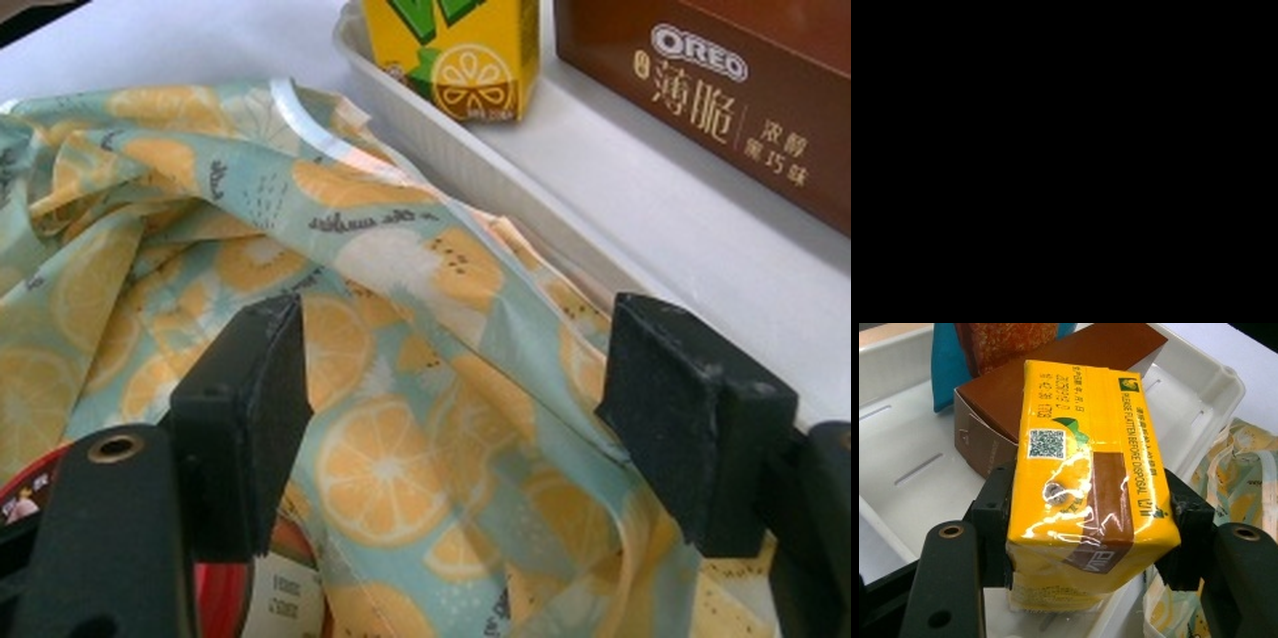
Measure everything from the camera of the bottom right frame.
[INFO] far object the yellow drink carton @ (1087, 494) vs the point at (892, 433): The point at (892, 433)
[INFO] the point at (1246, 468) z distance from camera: 21.5 cm
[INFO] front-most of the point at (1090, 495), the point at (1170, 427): The point at (1090, 495)
